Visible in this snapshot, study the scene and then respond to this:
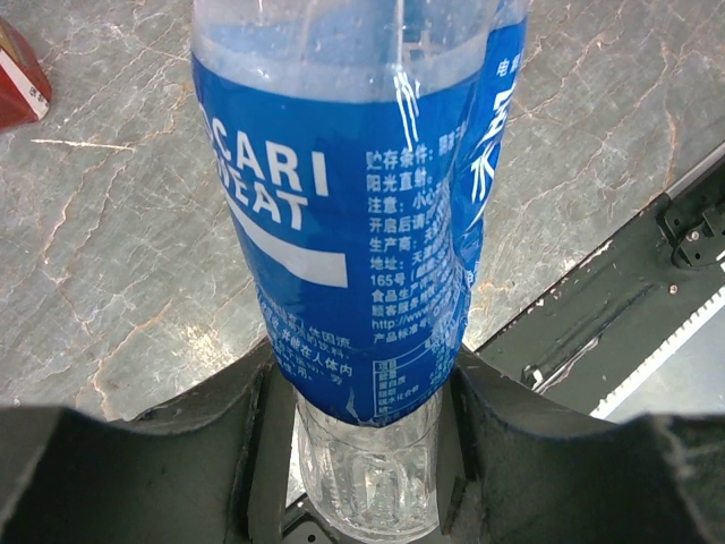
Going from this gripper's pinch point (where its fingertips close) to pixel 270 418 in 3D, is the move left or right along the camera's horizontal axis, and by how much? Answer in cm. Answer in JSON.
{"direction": "left", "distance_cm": 1.9}

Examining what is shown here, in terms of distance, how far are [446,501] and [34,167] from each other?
355mm

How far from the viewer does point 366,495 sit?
0.117 metres

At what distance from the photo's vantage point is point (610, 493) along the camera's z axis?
4.7 centimetres

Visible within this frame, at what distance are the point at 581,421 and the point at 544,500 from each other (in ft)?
0.069

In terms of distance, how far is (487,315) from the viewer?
385 mm

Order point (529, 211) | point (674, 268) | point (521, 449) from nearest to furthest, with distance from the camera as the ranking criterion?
point (521, 449) → point (529, 211) → point (674, 268)

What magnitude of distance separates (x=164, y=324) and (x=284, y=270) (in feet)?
0.985

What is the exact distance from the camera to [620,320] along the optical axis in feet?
1.351

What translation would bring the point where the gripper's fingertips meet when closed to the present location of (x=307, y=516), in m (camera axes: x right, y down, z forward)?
(-0.047, 0.173, 0.201)

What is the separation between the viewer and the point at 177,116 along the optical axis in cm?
33.4

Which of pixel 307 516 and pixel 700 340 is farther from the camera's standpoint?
pixel 700 340

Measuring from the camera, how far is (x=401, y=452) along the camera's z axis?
0.105m

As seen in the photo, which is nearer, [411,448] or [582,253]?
[411,448]

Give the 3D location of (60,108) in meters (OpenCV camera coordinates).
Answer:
(-0.224, -0.120, 0.318)

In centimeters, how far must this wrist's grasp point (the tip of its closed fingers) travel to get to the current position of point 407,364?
6.9

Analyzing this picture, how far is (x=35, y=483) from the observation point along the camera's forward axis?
3.1 cm

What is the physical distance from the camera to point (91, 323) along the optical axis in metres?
0.321

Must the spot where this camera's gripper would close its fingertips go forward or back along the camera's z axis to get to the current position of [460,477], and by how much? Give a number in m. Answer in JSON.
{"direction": "back", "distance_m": 0.052}

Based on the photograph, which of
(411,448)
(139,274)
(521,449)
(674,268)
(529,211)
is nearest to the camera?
(521,449)

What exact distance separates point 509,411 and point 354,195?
0.049 m

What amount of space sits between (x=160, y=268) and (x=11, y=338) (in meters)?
0.110

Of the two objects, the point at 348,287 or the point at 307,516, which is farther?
the point at 307,516

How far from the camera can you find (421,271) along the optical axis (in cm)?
6.8

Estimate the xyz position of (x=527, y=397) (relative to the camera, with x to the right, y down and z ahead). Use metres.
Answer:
(0.031, 0.025, 0.088)

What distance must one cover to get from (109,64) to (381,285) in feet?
1.179

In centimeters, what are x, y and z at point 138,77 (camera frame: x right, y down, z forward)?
(-17.3, -14.7, 32.9)
